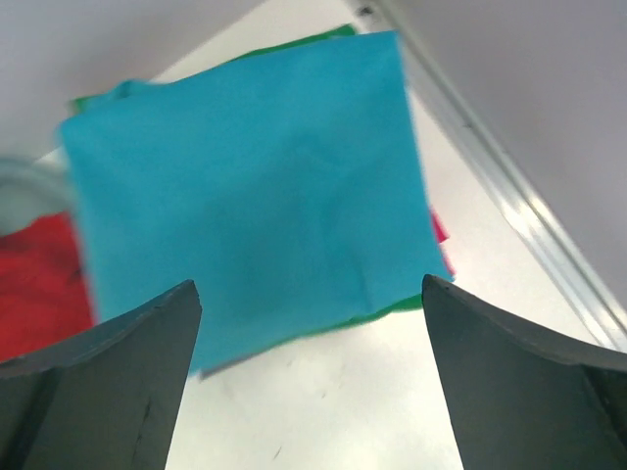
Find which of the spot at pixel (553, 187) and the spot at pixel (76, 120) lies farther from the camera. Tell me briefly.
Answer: The farther one is the spot at pixel (553, 187).
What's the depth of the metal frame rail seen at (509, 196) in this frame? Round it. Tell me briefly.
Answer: Somewhere near 35cm.
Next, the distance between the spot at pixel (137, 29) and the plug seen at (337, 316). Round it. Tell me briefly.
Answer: This image doesn't seem to have a plug in it.
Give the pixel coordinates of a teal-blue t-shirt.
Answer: (246, 186)
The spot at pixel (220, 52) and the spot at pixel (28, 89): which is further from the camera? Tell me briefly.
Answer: The spot at pixel (220, 52) is the more distant one.
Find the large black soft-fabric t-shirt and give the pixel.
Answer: I don't see the large black soft-fabric t-shirt anywhere in the frame.
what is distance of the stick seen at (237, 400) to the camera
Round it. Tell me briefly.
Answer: I can't answer that: there isn't a stick in the photo.
